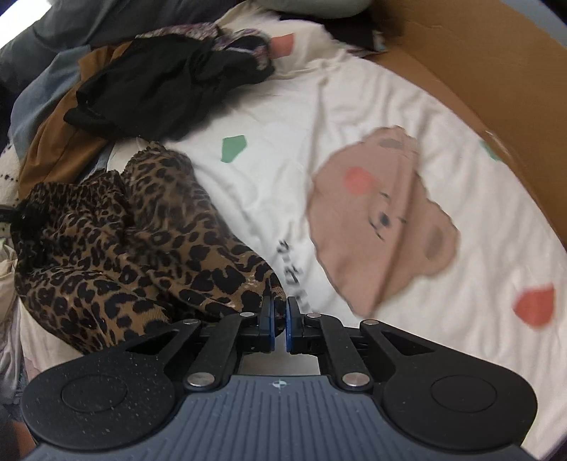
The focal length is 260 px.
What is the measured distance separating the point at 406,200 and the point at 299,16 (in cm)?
44.0

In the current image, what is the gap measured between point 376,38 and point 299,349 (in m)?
0.62

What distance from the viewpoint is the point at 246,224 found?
0.987ft

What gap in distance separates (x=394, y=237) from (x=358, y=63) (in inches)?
13.27

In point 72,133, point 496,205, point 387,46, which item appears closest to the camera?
point 496,205

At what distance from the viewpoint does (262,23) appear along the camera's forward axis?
16.10 inches

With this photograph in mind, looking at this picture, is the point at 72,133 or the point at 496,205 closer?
the point at 496,205

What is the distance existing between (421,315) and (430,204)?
12.7cm

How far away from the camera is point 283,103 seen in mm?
370

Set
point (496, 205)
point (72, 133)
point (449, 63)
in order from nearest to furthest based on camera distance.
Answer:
point (496, 205) < point (449, 63) < point (72, 133)

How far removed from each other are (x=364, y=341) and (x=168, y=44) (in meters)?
0.60

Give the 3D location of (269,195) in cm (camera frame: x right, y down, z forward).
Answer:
(-1.3, -5.1, 31.1)

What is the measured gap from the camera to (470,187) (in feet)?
0.86

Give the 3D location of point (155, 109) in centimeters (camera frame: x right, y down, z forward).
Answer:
(-20.6, -21.3, 36.2)

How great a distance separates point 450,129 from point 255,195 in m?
0.30

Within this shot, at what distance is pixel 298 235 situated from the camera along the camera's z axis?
28.3 cm

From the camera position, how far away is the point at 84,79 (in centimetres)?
37.3

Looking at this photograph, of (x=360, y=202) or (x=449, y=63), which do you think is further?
(x=449, y=63)

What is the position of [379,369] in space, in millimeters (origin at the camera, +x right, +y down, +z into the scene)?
(29, 38, 67)

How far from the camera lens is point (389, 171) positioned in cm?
28.8

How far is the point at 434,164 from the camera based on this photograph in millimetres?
285

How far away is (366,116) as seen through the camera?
0.33 m

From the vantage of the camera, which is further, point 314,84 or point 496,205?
point 314,84
